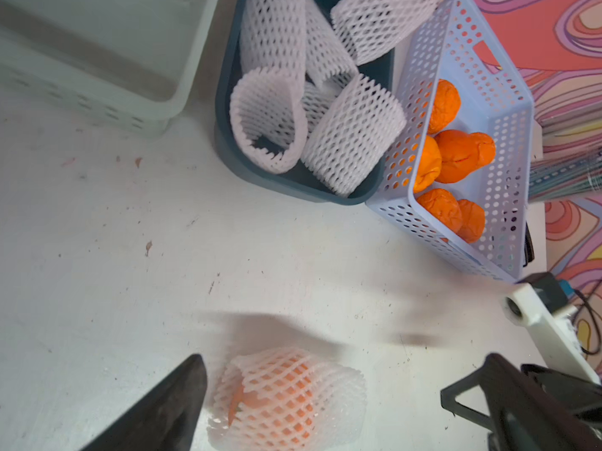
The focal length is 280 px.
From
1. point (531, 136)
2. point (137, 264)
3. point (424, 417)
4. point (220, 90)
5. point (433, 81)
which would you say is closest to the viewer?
point (220, 90)

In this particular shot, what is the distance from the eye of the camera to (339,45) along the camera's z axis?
27.1cm

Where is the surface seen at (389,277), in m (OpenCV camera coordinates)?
(0.115, 0.062, 0.354)

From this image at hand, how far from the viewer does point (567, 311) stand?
223 mm

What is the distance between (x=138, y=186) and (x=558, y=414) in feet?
0.872

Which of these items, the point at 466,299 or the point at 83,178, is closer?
the point at 83,178

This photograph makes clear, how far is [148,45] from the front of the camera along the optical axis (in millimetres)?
248

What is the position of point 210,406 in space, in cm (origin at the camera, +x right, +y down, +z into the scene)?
(-7.0, 13.6, 25.0)

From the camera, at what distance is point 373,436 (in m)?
0.323

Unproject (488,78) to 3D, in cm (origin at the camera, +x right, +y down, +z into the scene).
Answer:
(33.0, -24.3, 44.5)

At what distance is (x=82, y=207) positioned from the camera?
224mm

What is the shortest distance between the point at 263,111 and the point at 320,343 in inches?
8.65

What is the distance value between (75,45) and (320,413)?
1.011 ft

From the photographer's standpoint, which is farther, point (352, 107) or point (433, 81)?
point (433, 81)

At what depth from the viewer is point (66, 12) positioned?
0.739 feet

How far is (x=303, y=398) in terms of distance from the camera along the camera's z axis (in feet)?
0.683

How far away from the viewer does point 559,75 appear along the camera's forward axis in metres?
0.543

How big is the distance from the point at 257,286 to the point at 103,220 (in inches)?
4.94

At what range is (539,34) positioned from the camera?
479 mm

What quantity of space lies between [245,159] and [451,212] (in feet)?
0.851

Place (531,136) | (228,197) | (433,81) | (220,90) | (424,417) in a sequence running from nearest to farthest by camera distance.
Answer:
(220,90) < (228,197) < (433,81) < (424,417) < (531,136)

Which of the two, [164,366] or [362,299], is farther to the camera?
[362,299]

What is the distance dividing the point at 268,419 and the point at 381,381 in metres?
0.188
